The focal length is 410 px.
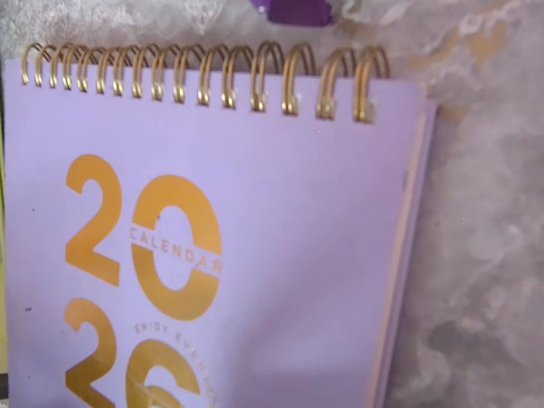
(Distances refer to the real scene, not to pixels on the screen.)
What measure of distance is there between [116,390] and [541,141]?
0.426ft

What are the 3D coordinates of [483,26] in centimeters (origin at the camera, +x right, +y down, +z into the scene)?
(3.8, -2.9, 7.6)

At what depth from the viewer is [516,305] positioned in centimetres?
7.6

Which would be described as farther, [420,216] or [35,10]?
[35,10]

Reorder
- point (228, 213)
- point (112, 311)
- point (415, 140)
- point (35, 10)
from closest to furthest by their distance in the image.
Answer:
point (415, 140), point (228, 213), point (112, 311), point (35, 10)

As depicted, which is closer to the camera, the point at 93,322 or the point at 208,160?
the point at 208,160

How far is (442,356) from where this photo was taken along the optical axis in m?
0.085

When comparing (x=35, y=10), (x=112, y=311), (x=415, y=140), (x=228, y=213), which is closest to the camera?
(x=415, y=140)

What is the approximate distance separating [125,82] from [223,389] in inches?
3.15

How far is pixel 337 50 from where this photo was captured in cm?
9.1

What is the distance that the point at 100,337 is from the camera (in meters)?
0.132

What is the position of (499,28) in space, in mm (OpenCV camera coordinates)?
(40, -29, 74)

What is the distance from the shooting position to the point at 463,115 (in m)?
0.079

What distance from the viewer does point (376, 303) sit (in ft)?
0.262

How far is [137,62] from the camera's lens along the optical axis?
112 mm

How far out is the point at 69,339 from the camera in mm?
142

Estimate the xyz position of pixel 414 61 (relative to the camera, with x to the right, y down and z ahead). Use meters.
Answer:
(0.028, -0.026, 0.083)

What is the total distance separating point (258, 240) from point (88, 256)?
6.7cm

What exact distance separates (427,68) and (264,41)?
0.134 feet

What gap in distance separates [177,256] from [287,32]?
58 mm

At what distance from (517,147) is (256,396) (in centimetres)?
7.4

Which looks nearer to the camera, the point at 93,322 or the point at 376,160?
the point at 376,160

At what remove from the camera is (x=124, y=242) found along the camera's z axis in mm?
120
